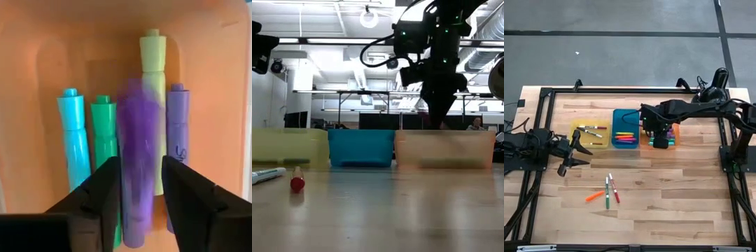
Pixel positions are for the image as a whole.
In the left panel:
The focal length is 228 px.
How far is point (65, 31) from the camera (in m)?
0.16
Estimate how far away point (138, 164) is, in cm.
16.3
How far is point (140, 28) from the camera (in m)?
0.17
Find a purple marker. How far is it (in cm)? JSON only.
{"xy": [137, 140], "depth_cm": 16.1}
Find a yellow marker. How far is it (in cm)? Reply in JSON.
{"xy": [153, 70], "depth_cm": 15.9}
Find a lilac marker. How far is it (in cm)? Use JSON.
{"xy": [177, 126], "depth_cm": 16.7}
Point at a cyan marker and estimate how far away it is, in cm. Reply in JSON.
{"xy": [73, 136], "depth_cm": 16.4}
